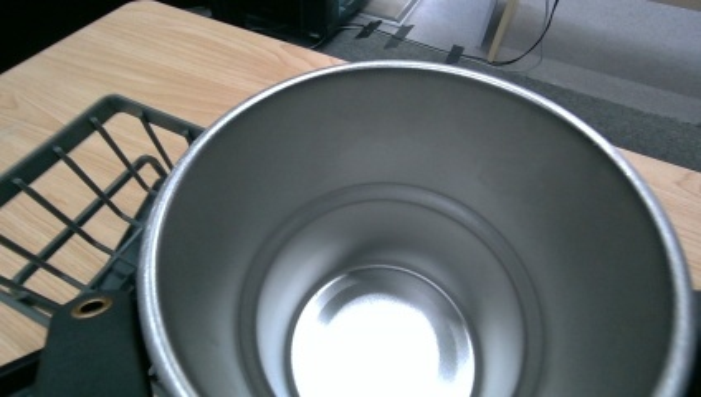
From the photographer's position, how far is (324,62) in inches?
13.90

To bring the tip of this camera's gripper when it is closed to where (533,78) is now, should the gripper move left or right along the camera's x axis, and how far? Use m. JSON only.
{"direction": "right", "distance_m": 0.613}

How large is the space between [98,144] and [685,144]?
4.653 feet

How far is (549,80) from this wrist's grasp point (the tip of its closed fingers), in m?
1.346

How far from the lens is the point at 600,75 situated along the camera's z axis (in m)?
1.222

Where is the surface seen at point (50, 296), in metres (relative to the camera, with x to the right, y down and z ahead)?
(-0.183, 0.060, 0.218)

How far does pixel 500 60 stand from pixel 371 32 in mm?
471

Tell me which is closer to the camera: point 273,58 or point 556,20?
point 273,58

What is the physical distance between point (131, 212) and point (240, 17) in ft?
4.068

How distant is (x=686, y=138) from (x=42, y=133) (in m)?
1.481

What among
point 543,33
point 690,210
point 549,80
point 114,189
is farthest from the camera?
point 543,33

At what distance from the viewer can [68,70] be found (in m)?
0.345

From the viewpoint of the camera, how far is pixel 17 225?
0.246 meters

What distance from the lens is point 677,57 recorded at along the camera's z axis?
1.270m

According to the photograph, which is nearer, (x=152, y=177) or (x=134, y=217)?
(x=134, y=217)

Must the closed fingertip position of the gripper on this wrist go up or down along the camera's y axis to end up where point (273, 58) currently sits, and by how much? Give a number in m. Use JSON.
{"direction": "up", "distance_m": 0.146}

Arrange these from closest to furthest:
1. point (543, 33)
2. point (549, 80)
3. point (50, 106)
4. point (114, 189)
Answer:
point (114, 189), point (50, 106), point (549, 80), point (543, 33)

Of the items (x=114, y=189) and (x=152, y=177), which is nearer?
(x=114, y=189)

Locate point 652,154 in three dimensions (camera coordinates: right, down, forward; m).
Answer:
(0.875, -0.126, 1.032)

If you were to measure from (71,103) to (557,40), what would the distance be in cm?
152.1

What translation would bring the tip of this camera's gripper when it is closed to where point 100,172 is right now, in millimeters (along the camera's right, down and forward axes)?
(-201, -26, 162)

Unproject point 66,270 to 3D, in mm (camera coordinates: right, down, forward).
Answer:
(-180, 46, 227)

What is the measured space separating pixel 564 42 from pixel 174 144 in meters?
1.489

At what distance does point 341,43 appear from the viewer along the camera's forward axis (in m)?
1.300

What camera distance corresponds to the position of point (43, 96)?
12.72 inches

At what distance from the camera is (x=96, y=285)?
0.187 meters

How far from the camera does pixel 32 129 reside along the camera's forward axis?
0.299 metres
